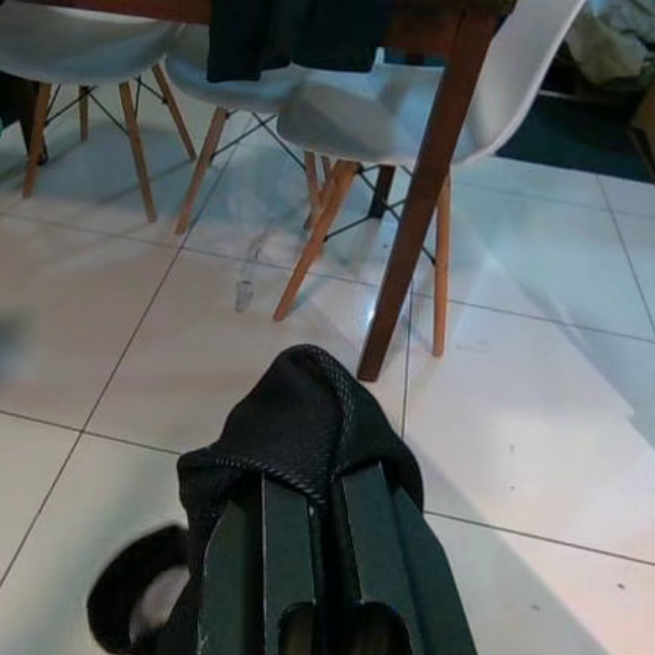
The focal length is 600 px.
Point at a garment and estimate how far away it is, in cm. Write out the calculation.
Location: (255, 35)
Edges: (209, 40), (380, 40)
Apparent size = 380 - 209 = 171 px
Physical size ≈ 20.6 cm
Distance = focal length × physical size / apparent size = 600 × 20.6 / 171 = 72.3 cm
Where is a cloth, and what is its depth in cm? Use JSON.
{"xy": [307, 427], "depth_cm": 9.1}
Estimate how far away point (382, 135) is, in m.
0.993
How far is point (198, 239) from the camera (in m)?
1.478
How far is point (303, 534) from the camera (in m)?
0.075
